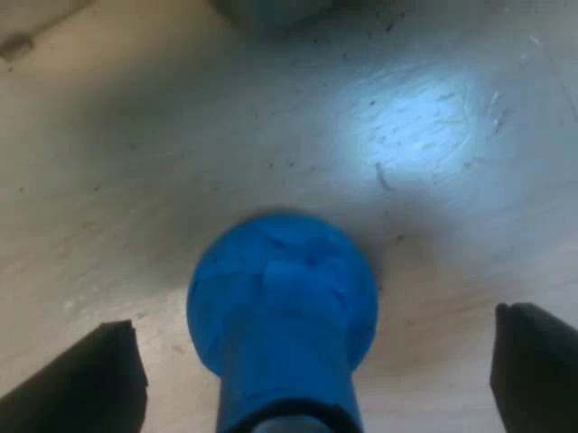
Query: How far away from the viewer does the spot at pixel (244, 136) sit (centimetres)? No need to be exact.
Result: about 14 cm
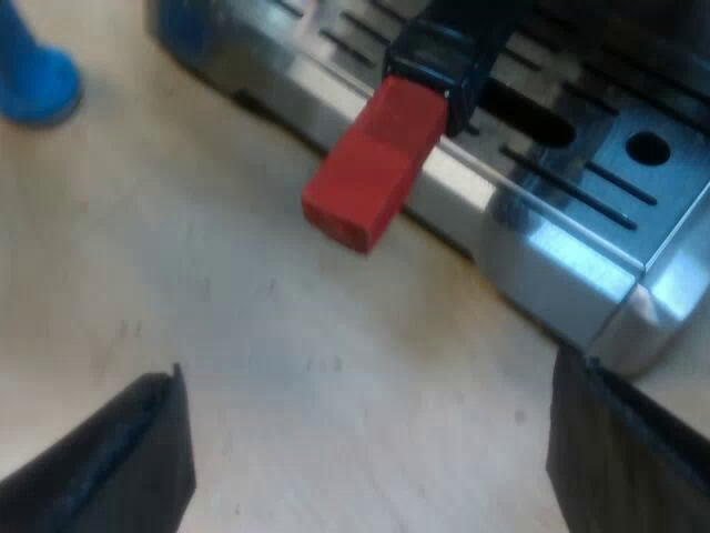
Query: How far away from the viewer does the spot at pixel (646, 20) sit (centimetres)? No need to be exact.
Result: about 32 cm
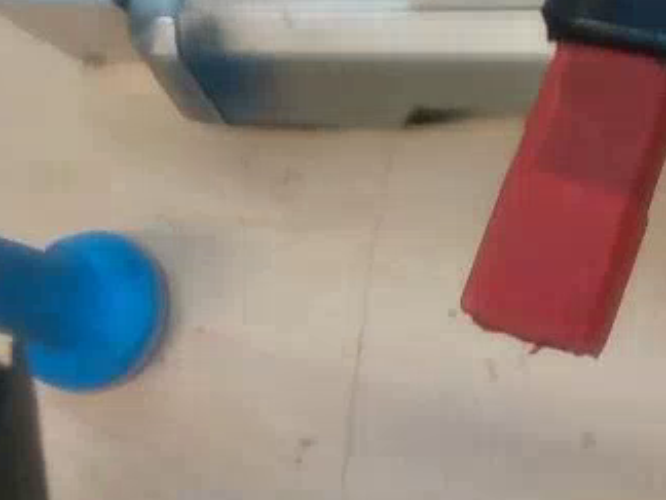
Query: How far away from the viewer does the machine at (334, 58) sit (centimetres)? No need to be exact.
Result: about 34 cm
